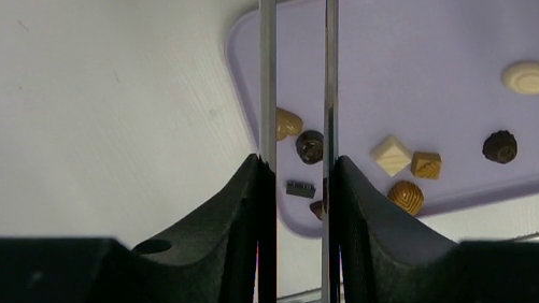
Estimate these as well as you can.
> Estimate how far from the lens the lilac tray at 430,34 is.
approx. 13.3 inches
> How far apart, point to point, are the dark brown chocolate at 499,148 and the lilac tray at 430,34?
approx. 4.6 inches
> Please tell me the depth of the dark brown chocolate at 499,148 as seen from the camera.
approx. 14.2 inches
> How wide is the dark brown chocolate at 499,148, so I know how far to open the claw?
approx. 1.0 inches
